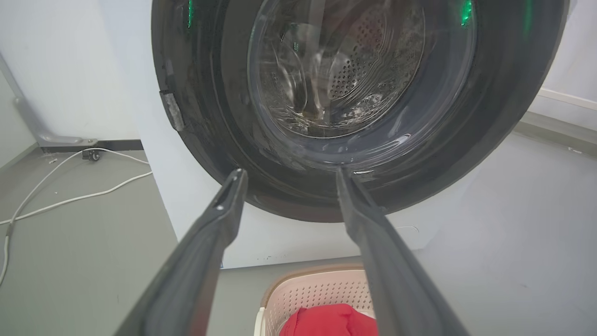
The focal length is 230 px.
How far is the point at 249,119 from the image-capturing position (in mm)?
336

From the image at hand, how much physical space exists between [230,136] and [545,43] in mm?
440

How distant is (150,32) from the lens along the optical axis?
0.829ft

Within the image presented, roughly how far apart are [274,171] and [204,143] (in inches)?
4.76

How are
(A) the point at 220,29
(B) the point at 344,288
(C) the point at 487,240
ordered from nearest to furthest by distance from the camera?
(A) the point at 220,29 < (B) the point at 344,288 < (C) the point at 487,240

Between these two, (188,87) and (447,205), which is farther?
(447,205)

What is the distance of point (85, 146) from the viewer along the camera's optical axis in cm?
94.1

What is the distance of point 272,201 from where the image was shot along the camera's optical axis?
41.2 centimetres

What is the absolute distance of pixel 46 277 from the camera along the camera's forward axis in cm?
55.0

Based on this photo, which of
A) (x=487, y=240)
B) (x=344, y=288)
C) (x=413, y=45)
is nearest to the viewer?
(x=413, y=45)

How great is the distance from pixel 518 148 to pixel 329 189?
138.0 cm

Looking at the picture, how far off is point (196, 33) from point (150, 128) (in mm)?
156

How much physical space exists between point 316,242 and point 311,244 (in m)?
0.015

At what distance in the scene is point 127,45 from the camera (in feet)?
0.844

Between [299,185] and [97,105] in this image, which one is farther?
[97,105]

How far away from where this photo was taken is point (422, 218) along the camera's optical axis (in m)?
0.567

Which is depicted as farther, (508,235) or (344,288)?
(508,235)

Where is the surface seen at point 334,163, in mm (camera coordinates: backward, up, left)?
(-418, -3, -65)

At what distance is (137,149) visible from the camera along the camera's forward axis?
1.018m

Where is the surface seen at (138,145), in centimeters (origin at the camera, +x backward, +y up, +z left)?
(-100.8, 7.0, 71.4)

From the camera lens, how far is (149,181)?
0.859 meters

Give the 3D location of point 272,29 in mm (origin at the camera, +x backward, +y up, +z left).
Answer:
(-301, 175, 34)

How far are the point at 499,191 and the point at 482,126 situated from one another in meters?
0.793
